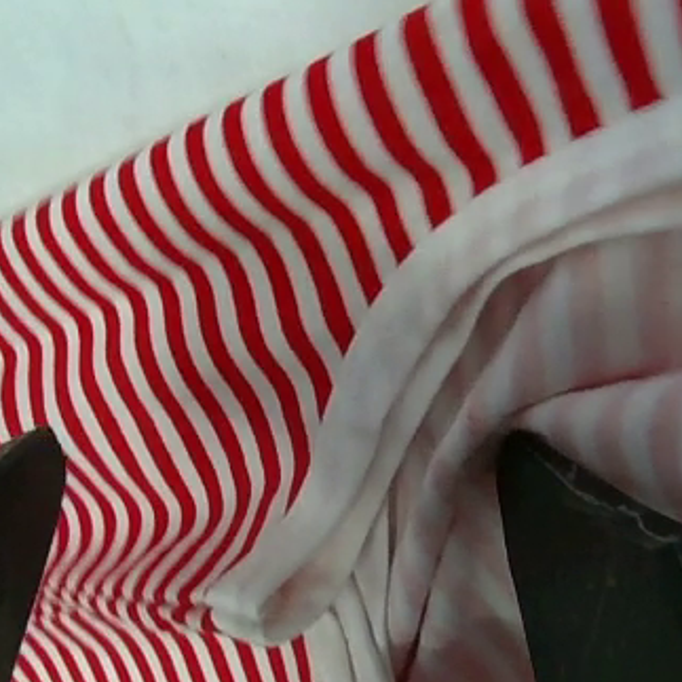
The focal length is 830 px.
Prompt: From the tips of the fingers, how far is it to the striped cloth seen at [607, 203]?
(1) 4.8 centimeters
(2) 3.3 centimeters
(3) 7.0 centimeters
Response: (3) 7.0 centimeters

